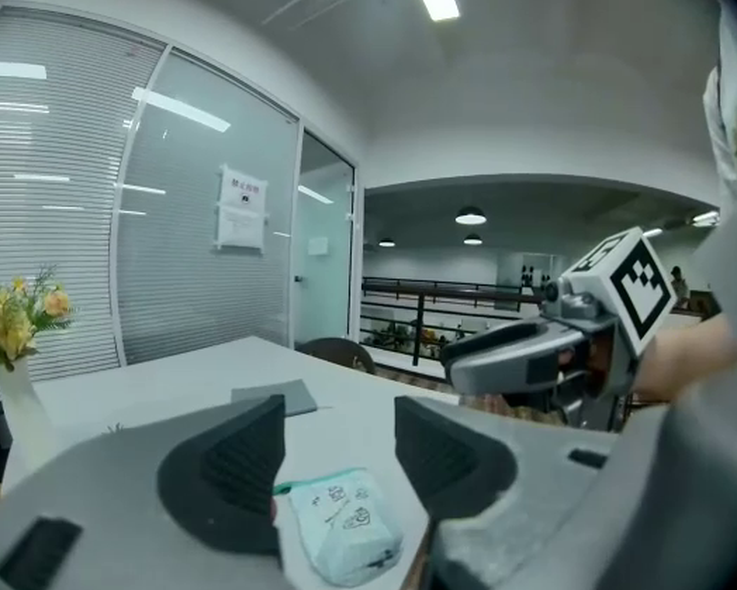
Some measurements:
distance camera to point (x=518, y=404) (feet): 0.5
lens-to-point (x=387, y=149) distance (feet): 7.5
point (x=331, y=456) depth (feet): 1.2
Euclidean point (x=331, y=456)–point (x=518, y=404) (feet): 1.2
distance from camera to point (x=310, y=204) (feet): 7.1
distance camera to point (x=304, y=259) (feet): 7.6
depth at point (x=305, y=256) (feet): 7.6
